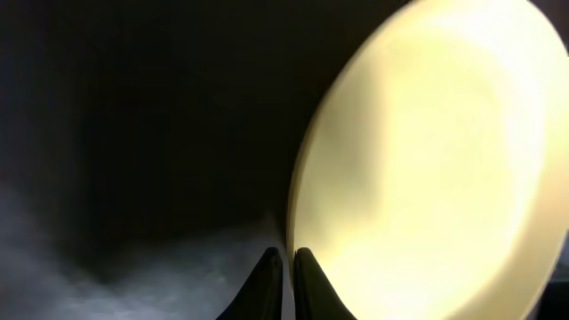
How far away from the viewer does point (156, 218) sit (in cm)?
9.6

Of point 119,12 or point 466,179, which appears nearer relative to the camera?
point 119,12

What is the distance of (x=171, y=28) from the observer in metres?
0.089

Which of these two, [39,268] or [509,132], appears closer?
[39,268]

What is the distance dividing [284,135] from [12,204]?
84 mm

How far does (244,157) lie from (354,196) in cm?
4.9

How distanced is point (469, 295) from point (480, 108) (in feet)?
0.343

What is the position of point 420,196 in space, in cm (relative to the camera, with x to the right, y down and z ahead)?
(6.3, 1.7, 13.6)

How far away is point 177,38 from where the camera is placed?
0.296 feet

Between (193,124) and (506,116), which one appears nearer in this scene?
(193,124)

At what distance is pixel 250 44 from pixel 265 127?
29 millimetres

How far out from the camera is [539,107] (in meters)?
0.157

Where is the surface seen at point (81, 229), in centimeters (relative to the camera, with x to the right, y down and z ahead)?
(-6.3, 2.1, 8.7)

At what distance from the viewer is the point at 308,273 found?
7.4 cm

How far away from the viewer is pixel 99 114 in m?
0.085

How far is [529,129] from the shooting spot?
160 millimetres

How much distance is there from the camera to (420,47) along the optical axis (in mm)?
123
